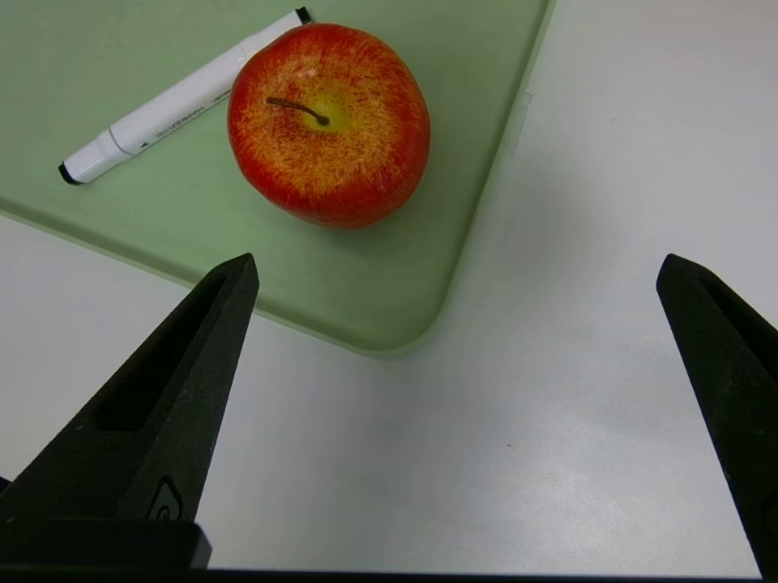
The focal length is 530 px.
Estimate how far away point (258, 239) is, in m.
0.265
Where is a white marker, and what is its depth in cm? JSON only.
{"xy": [198, 91], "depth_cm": 25.7}
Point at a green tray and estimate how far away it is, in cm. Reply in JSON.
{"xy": [72, 57], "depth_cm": 28.5}
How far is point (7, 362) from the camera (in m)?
0.293
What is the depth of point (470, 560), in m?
0.247
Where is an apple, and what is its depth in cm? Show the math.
Position in the image: (328, 122)
Edge pixels: (270, 43), (390, 212)
Apparent span = √((390 − 270)² + (212 − 43)²) = 207 px
Real span ≈ 7.5 cm
Depth = focal length × real span ÷ apparent span = 530 × 7.5 ÷ 207 = 19.2 cm
